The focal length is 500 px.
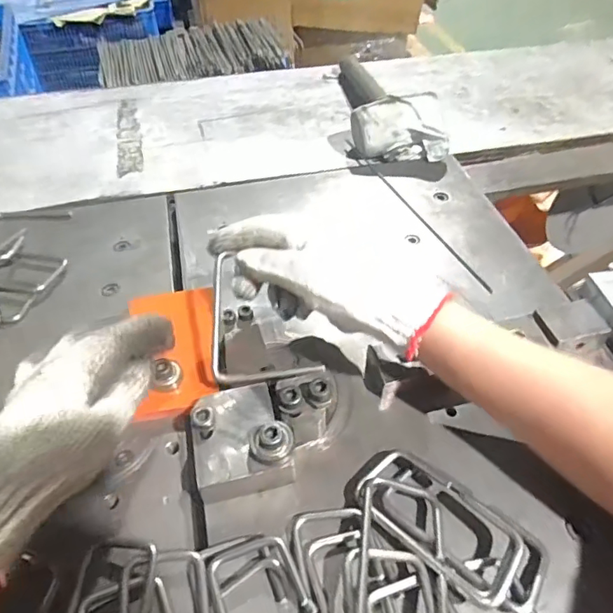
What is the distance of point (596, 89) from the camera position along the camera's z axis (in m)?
0.79

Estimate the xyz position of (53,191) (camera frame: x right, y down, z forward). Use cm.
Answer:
(-29.9, -13.6, 58.8)

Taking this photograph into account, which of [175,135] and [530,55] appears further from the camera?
[530,55]

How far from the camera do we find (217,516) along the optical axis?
0.34 m

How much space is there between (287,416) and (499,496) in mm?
155

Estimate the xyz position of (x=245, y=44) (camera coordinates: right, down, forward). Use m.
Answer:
(-0.194, -0.831, 1.576)

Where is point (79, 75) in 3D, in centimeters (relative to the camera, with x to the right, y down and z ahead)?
(-101.9, -103.9, 223.6)

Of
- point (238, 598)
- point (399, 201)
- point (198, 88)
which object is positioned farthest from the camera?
point (198, 88)

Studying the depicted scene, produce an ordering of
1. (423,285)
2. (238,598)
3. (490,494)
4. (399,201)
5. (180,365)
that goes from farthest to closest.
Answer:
1. (399,201)
2. (423,285)
3. (180,365)
4. (490,494)
5. (238,598)

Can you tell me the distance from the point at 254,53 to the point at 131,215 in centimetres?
119.5

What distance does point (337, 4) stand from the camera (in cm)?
213.8

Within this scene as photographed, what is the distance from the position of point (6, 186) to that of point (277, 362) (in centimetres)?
42.6

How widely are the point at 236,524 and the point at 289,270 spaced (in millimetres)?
177

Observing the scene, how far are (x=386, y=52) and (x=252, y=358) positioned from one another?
7.771 ft

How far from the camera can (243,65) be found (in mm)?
1503

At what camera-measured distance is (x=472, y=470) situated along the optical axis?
13.95 inches

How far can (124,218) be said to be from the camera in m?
0.55

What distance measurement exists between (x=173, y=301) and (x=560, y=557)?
35.4 centimetres

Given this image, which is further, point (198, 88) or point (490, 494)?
point (198, 88)

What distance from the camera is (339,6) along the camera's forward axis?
214.7 cm

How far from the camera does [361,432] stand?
379 millimetres

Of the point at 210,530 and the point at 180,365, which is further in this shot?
the point at 180,365

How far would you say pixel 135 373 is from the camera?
341mm
